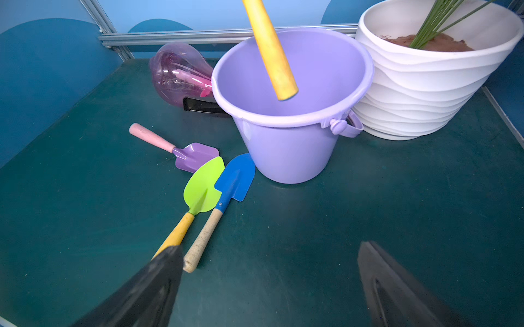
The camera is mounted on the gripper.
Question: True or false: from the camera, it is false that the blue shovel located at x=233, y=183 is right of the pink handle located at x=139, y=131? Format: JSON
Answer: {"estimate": "false"}

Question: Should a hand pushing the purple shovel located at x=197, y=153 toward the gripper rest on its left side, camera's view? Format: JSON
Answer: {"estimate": "yes"}

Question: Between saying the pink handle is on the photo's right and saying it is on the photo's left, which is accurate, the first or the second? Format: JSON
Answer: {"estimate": "the second"}

